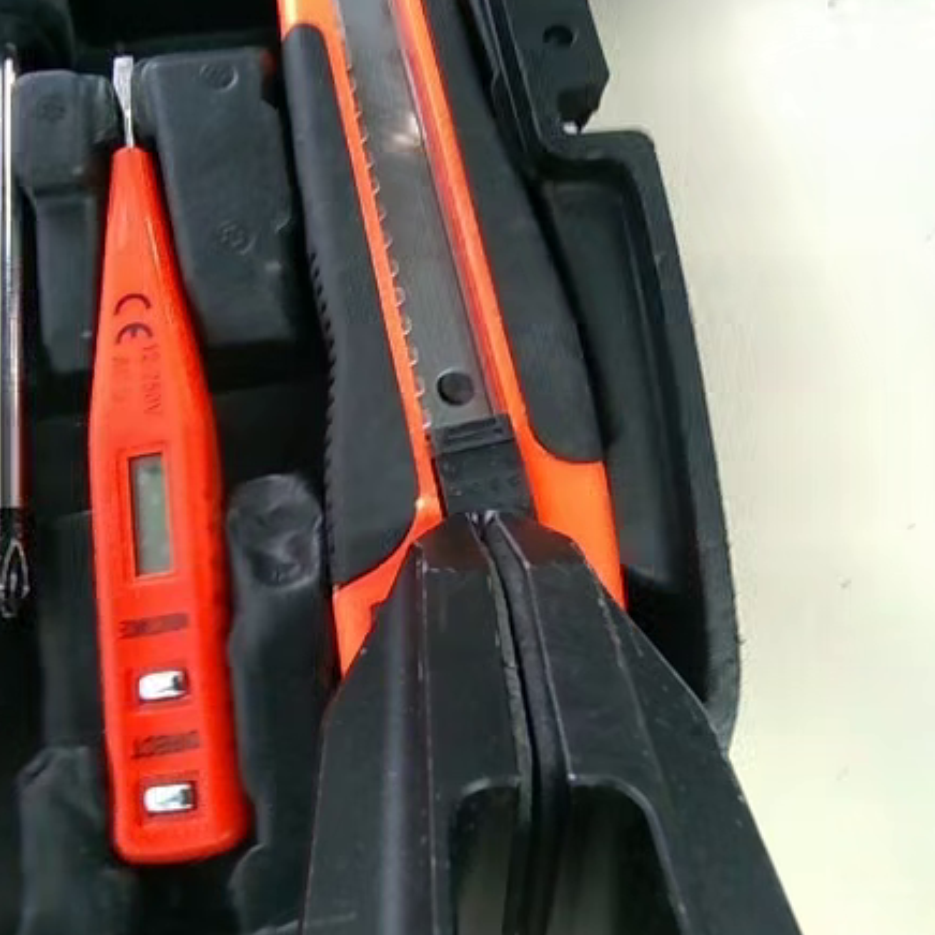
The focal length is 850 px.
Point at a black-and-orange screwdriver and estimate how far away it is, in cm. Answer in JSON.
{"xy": [179, 807], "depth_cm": 10.5}
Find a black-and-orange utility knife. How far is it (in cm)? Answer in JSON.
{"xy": [464, 410], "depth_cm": 11.6}
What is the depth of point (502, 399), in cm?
11.6
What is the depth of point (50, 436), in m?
0.124
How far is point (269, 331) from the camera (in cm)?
12.7
